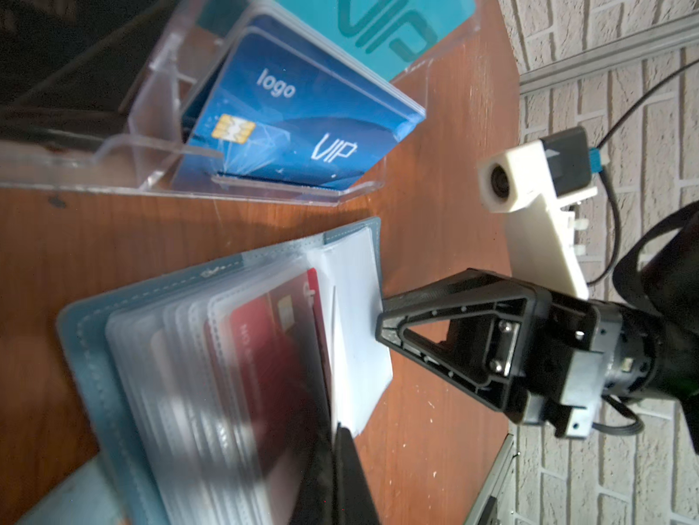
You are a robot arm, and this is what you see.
Identify whichever of the spot at [311, 185] and the spot at [659, 372] lies farther from the camera. Answer in a sentence.
It's the spot at [659, 372].

Which object, the spot at [510, 24] or the spot at [2, 469], has more distance to the camera? Answer in a sentence.
The farther one is the spot at [510, 24].

I want to know how far the spot at [105, 118] is from the camera. Tell me briefly.
Approximately 6.8 cm.

depth of the spot at [601, 218] relative to the spot at [377, 433], how much more
Tell me briefly.
40.6 cm farther.

If I drew a straight line from the spot at [659, 372] to the spot at [510, 24], how long would it be? Answer in a sentence.
I get 59.9 cm.

